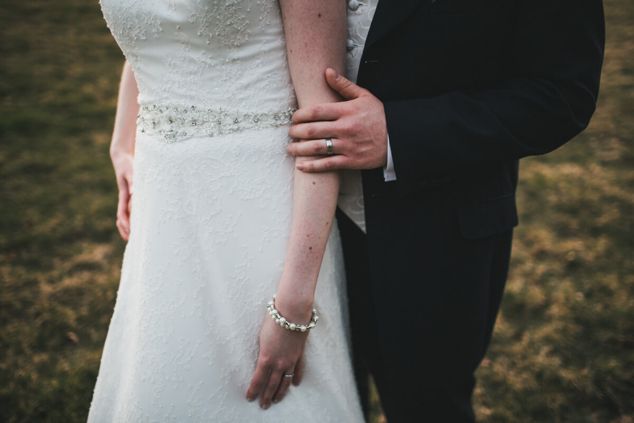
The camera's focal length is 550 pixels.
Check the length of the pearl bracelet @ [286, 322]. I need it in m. 0.075 metres
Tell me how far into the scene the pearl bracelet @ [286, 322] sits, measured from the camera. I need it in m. 0.802 metres
